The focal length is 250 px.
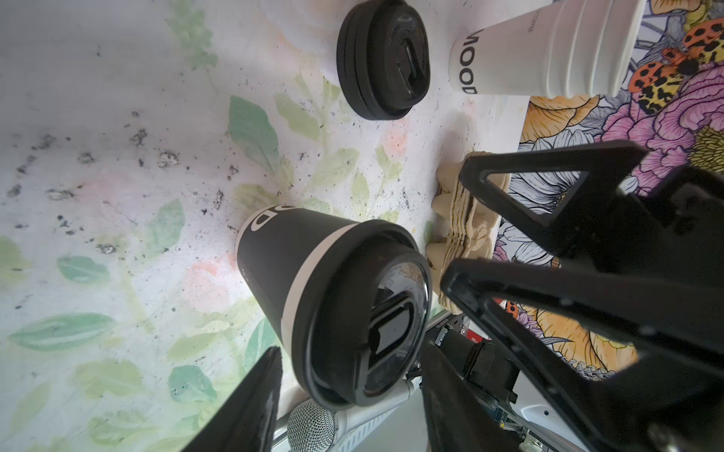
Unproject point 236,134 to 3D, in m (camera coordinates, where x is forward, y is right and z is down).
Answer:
(0.172, -0.079, -0.054)

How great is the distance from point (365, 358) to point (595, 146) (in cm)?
14.5

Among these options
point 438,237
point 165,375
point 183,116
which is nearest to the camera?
point 183,116

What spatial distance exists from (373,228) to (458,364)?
0.413 metres

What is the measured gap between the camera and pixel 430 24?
0.283m

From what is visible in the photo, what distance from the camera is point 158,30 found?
5.30 inches

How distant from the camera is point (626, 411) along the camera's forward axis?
7.5 centimetres

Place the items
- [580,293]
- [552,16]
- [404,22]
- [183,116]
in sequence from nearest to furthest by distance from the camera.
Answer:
[580,293]
[183,116]
[404,22]
[552,16]

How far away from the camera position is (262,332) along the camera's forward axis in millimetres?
222

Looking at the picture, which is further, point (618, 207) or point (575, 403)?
point (618, 207)

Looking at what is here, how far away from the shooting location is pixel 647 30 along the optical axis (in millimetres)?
500

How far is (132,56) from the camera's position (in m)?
0.130

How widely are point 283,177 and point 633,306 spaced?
195 mm

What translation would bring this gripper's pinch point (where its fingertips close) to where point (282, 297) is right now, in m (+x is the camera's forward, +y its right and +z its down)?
(0.019, -0.033, -0.017)

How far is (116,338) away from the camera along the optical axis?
152mm

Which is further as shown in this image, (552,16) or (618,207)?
(552,16)

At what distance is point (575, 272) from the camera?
7.0 cm

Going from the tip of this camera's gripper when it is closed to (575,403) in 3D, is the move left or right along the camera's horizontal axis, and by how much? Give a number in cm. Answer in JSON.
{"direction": "right", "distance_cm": 6.7}

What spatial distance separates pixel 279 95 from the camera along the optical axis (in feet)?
0.611

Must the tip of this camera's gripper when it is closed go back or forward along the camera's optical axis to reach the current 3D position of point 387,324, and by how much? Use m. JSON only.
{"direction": "forward", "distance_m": 0.018}

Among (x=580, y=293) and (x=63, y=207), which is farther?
(x=63, y=207)

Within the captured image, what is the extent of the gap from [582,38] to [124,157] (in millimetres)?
357

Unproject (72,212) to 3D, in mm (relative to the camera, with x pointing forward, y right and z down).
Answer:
(128, -143, -3)

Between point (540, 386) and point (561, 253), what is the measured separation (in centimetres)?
10.3

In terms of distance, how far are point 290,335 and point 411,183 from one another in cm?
25.8

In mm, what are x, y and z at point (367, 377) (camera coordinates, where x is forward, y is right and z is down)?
(109, 6, 64)

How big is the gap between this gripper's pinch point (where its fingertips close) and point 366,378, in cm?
1.2
